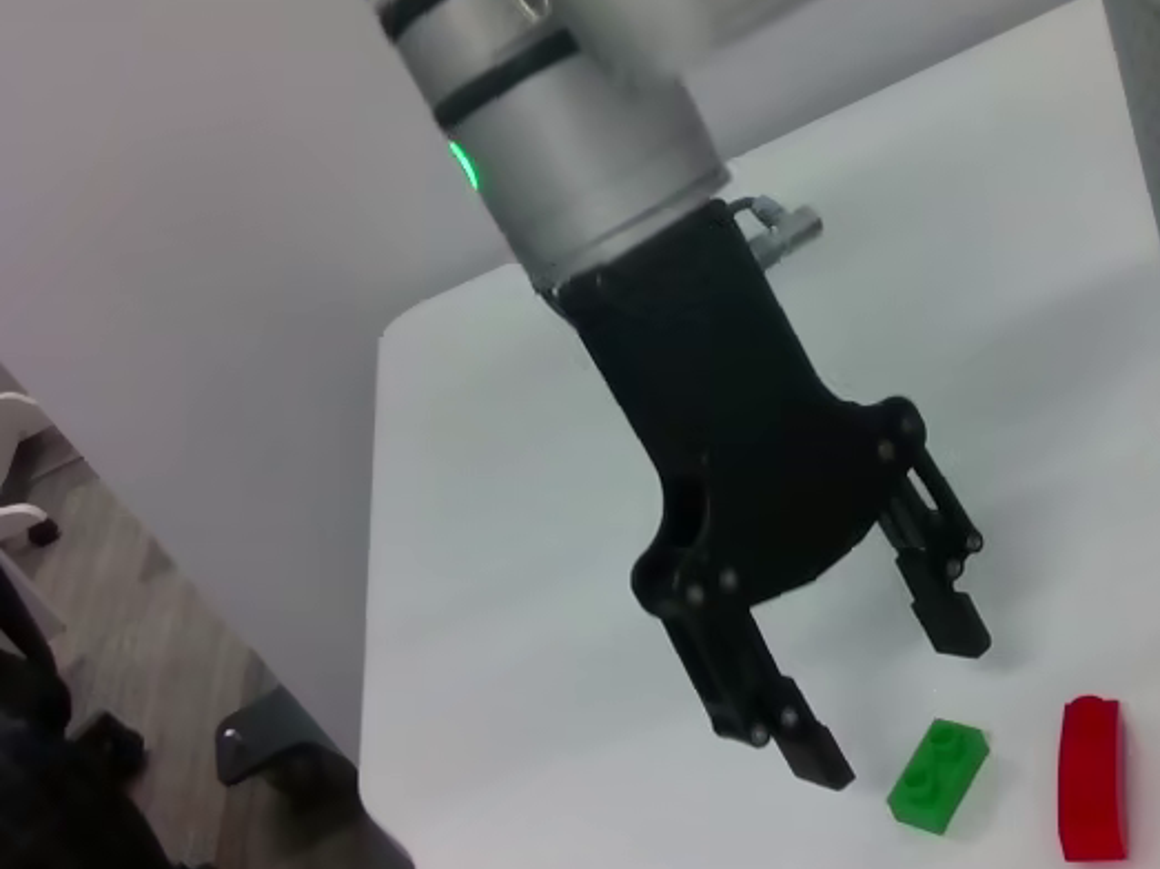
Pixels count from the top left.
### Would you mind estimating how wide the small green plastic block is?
1.8 centimetres

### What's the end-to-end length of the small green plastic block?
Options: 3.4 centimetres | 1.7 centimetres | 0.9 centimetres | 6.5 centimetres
3.4 centimetres

